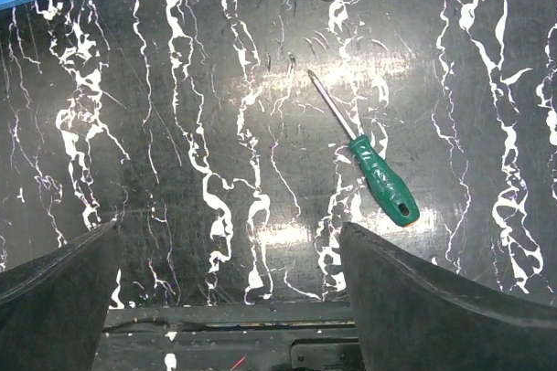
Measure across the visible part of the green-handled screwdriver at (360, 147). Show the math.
Actual span ≈ 16.1 cm
Edge pixels: (309, 70), (411, 223)
Span in pixels = √((411 - 309)² + (223 - 70)²) = 184 px
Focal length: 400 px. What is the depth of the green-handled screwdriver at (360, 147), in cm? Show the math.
Distance = focal length · actual span / span in pixels = 400 · 16.1 / 184 = 35.0 cm
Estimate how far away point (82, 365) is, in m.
0.11
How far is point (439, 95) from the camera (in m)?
0.34
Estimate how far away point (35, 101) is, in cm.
41.6
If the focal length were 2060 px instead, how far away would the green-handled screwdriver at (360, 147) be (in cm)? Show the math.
Distance = focal length · actual span / span in pixels = 2060 · 16.1 / 184 = 180.2 cm
